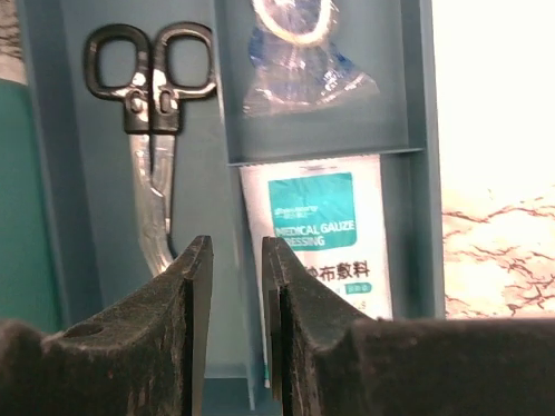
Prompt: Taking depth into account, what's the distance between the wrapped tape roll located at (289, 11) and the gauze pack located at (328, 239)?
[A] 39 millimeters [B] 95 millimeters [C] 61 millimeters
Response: B

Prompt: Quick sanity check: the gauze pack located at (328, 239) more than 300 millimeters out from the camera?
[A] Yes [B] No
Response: B

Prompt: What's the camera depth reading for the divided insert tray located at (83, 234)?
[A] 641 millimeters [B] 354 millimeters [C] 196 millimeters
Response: C

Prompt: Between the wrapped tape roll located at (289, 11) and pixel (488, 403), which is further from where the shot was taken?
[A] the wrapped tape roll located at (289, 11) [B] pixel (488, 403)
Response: A

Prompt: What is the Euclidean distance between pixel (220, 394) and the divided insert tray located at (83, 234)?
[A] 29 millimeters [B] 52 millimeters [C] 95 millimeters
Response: C

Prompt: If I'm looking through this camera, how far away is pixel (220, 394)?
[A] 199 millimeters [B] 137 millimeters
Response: A

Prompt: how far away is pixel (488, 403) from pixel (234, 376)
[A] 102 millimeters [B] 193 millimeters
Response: B

